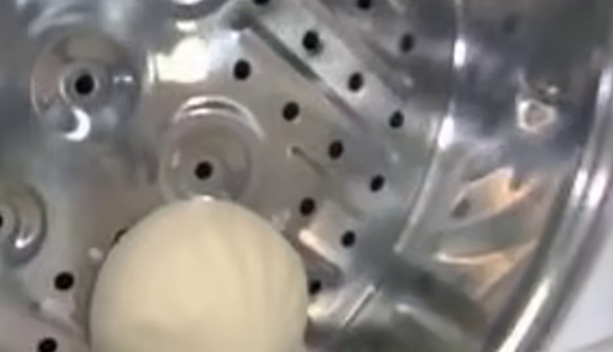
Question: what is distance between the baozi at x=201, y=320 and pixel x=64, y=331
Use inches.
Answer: 2.1 inches

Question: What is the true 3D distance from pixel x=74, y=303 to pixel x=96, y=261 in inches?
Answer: 0.7 inches

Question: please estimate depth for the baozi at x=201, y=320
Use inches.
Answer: 9.2 inches

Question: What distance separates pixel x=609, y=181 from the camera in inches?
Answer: 9.3 inches

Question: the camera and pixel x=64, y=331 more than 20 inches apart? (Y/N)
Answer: N

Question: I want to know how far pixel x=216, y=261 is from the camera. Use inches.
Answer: 8.6 inches

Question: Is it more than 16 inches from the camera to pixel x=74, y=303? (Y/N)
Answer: N

